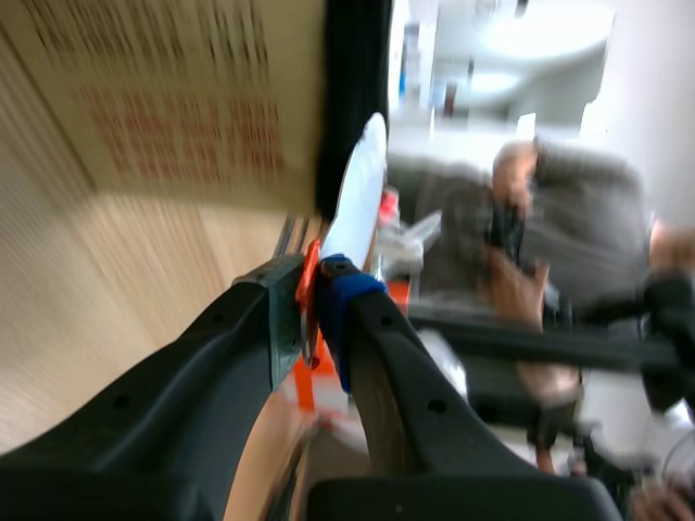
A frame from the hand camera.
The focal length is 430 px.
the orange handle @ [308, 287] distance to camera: 10.2 cm
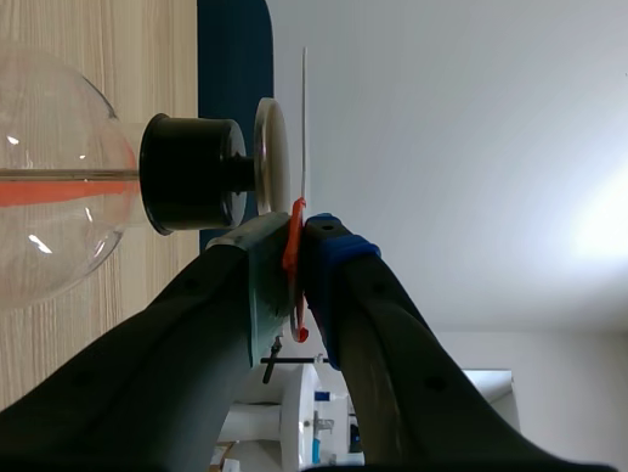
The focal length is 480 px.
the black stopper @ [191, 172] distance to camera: 14.5 cm
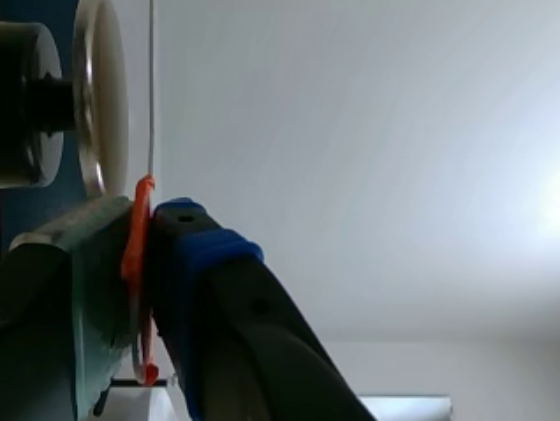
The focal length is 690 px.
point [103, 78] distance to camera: 13.7 cm
